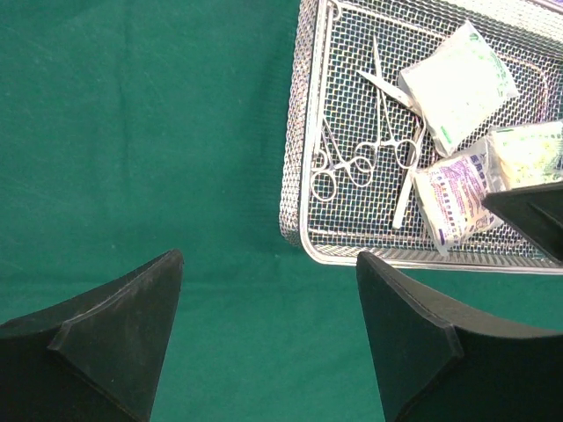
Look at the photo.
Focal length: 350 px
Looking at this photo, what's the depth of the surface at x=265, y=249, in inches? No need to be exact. 12
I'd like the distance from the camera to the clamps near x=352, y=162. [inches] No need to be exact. 13
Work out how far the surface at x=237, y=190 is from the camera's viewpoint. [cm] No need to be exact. 30
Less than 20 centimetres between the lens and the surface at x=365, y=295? yep
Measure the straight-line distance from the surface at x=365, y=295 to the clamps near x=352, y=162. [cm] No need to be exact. 21
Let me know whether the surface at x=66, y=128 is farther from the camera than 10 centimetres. yep
